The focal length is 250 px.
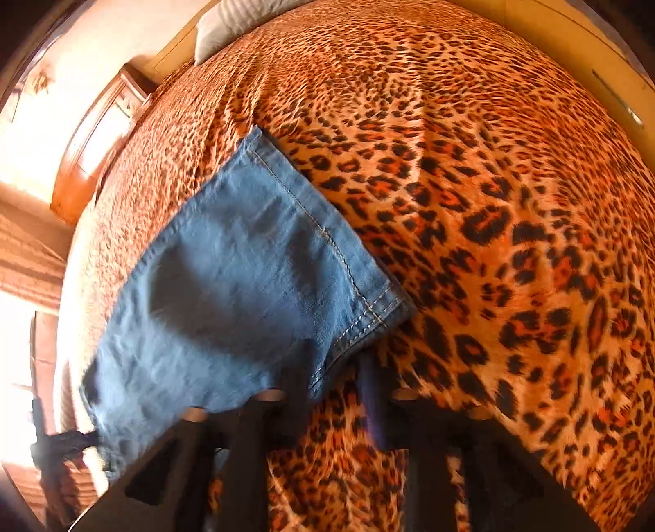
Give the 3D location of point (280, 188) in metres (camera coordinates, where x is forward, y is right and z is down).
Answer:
(0.156, -0.034, -0.061)

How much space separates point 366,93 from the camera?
0.518 ft

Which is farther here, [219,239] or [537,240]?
[219,239]

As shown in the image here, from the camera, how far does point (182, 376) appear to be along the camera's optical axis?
0.513ft

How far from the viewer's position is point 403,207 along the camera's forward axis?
124 millimetres

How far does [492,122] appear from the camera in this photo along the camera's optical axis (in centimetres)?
11.1

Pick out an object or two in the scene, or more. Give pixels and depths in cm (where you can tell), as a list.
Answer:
- white pillow (238, 19)
- pants (246, 285): 15.0 cm
- bedspread (491, 204): 10.5 cm
- wooden nightstand (98, 140)

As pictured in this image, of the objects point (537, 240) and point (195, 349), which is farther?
point (195, 349)

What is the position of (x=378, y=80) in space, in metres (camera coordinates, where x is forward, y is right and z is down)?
(0.155, 0.038, -0.163)

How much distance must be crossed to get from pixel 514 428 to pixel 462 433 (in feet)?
0.16

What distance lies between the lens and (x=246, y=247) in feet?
0.51

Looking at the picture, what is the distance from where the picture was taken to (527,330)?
0.09 meters

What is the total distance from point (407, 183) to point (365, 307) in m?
0.07

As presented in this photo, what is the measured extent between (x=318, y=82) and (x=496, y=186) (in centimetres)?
18.8

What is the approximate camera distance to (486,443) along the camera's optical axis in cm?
5.4

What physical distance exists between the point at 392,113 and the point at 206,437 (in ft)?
0.67

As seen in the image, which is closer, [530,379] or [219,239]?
[530,379]

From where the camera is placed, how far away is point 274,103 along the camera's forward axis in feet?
0.67
